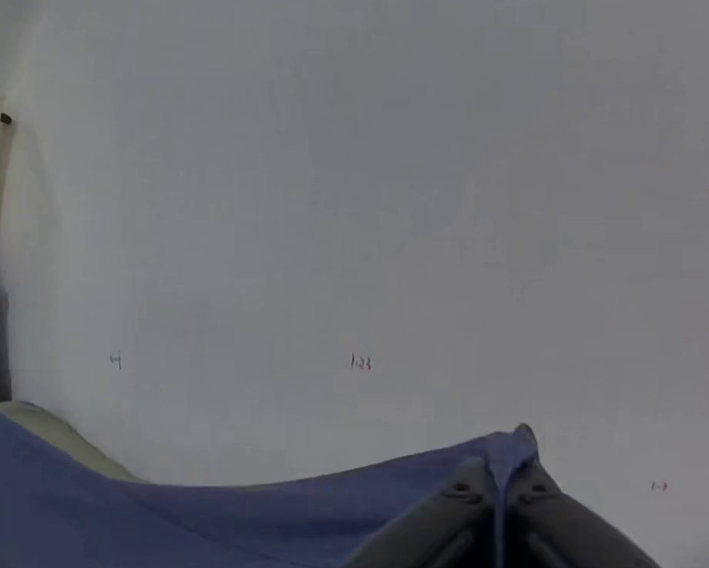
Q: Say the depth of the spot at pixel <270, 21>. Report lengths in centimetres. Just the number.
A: 81.9
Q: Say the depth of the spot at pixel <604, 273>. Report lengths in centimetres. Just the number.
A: 65.0
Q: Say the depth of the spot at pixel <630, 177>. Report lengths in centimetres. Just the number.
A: 62.2
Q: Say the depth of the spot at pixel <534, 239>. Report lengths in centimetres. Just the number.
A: 68.6
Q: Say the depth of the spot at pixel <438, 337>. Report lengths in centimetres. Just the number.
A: 75.2
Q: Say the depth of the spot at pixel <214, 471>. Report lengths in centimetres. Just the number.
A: 94.0
